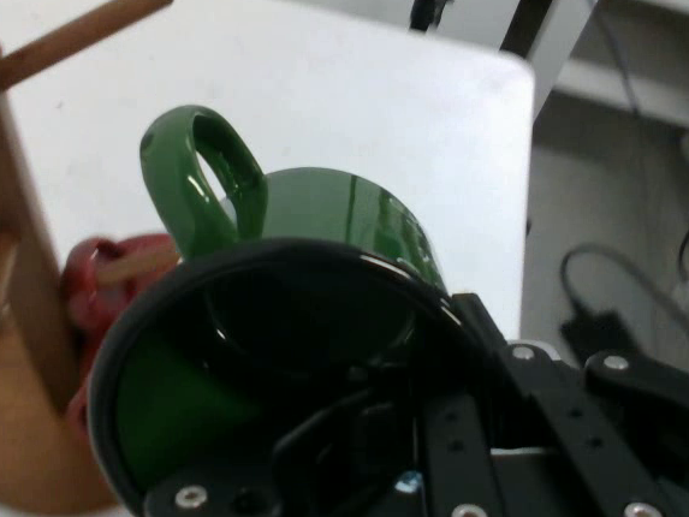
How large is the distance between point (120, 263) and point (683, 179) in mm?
1313

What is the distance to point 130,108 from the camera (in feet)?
1.901

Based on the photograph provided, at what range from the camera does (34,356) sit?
359 mm

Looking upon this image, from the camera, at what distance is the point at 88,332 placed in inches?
13.66

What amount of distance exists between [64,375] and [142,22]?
0.374m

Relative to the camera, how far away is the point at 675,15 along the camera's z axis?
132.9cm

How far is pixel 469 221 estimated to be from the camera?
1.864ft

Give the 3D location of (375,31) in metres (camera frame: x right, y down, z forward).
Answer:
(0.029, -0.213, 0.683)

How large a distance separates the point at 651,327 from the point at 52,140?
3.214ft

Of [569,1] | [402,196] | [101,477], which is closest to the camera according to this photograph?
[101,477]

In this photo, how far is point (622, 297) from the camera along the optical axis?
1215mm

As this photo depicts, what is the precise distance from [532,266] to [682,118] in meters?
0.329

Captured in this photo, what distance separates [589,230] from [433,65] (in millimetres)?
724

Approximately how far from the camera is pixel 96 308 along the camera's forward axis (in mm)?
332

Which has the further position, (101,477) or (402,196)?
(402,196)

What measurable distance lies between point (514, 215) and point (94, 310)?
1.162 ft

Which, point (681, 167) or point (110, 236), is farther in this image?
point (681, 167)

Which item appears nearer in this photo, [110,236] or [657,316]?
[110,236]

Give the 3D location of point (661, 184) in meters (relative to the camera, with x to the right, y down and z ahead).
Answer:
(0.592, -0.139, 1.381)

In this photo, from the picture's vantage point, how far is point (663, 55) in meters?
1.252

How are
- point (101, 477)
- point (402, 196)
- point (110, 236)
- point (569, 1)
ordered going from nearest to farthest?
point (101, 477) → point (110, 236) → point (402, 196) → point (569, 1)

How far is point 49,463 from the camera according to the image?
0.408 metres

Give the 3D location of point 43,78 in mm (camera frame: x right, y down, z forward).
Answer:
(-241, -145, 583)
